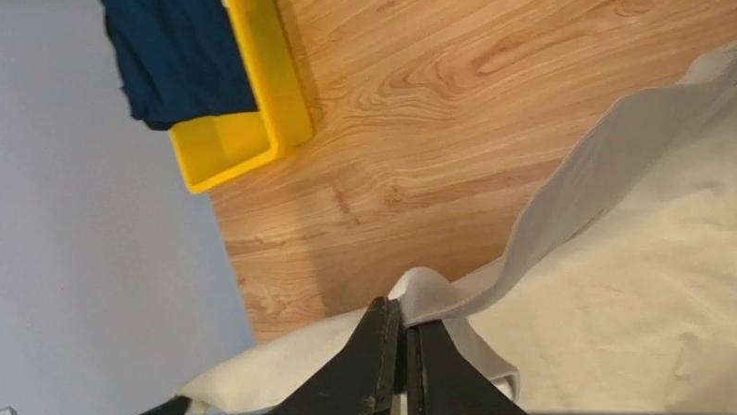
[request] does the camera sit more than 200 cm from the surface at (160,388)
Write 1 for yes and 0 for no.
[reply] 0
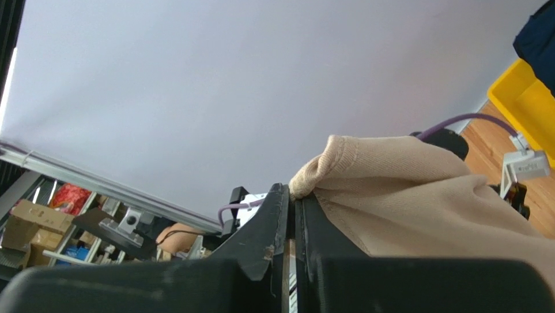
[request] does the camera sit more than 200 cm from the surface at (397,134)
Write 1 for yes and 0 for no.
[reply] 0
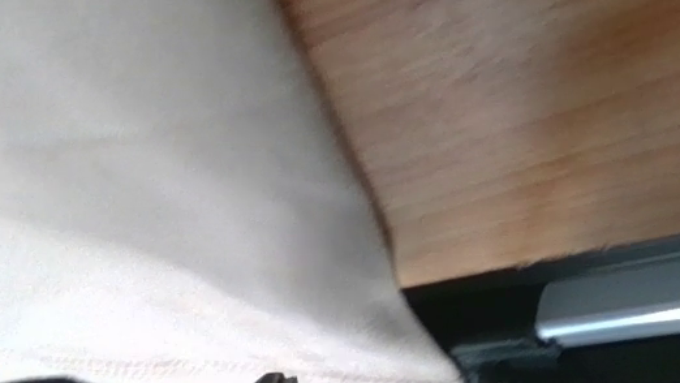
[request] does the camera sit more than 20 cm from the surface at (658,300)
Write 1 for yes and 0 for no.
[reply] 0
